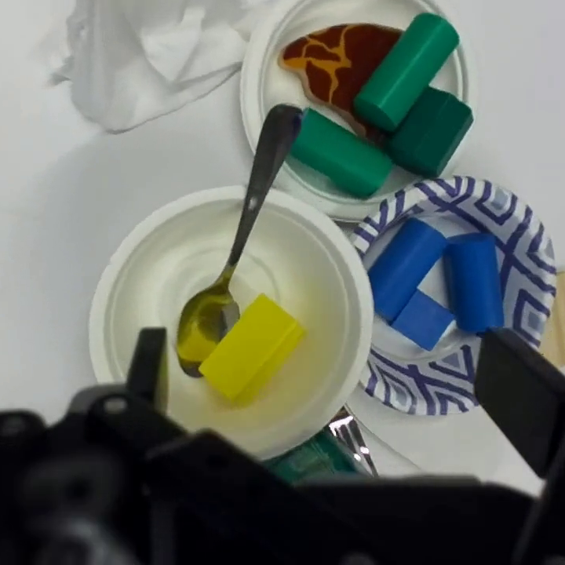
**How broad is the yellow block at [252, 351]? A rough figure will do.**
It measures about 0.04 m.

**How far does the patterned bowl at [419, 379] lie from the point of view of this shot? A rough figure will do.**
I'd estimate 0.38 m.

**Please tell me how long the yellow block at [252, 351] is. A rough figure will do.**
I'd say 0.06 m.

